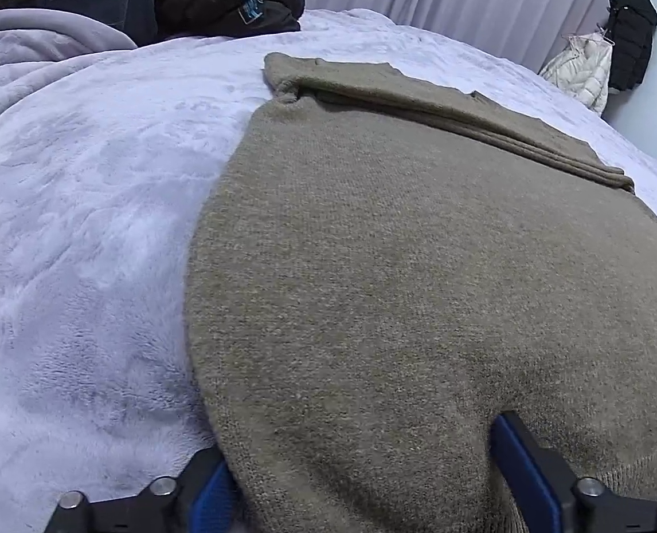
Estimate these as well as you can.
Seen from the camera, of the cream puffer coat @ 581,69 and the spot at pixel 364,207 the further one is the cream puffer coat @ 581,69.
The distance between the lens and the spot at pixel 260,225 is 12.5 cm.
For the spot at pixel 641,164 versus the spot at pixel 566,67, the deeper object is the spot at pixel 566,67.
As far as I can tell, the spot at pixel 294,147 is 17.8 cm from the camera.
